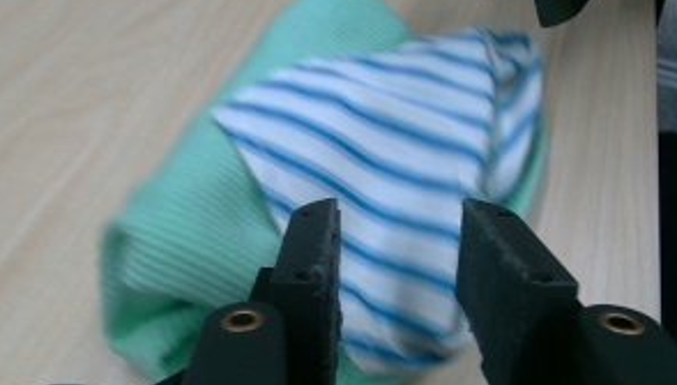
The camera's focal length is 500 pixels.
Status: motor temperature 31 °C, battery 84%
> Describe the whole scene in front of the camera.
A white cloth with blue stripes lies crumpled on top of a green ribbed cloth on a light wood-grain surface. Two black gripper fingers reach in from the bottom of the view, on either side of the striped cloth. The picture is a little blurry.
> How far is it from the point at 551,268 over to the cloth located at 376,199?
3.7 inches.
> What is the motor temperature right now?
31 °C
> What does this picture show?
It shows a black two-fingered gripper over a blue-and-white striped cloth and a green ribbed cloth on a pale wooden surface.
